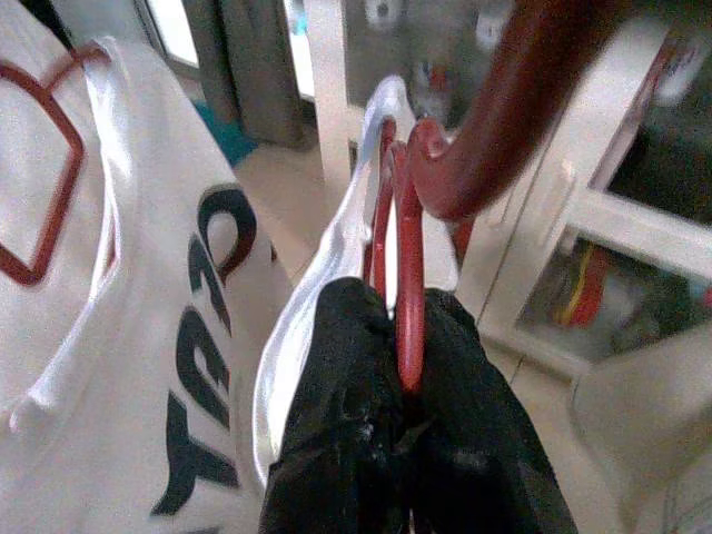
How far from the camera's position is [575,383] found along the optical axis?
0.883 metres

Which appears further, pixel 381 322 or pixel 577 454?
pixel 577 454

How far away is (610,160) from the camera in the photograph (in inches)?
22.14

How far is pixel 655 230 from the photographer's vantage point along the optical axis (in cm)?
57.5

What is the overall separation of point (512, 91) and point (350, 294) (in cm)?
4.6

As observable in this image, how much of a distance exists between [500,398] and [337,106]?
706 mm

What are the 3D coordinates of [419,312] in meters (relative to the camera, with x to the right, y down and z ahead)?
(0.010, 0.008, 0.072)

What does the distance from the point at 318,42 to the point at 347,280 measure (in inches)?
25.20

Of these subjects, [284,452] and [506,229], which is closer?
[284,452]

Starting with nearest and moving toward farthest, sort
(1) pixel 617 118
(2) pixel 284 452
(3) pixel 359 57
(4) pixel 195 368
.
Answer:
(2) pixel 284 452
(4) pixel 195 368
(1) pixel 617 118
(3) pixel 359 57

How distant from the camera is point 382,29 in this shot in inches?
27.09

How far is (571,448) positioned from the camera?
0.848 meters

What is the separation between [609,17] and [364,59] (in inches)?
28.20

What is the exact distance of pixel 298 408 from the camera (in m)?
0.065

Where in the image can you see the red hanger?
[406, 268]

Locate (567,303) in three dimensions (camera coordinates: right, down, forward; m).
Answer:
(0.392, 0.077, 0.838)

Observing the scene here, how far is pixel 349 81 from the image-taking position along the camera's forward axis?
2.278ft

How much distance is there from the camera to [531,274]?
2.448 feet
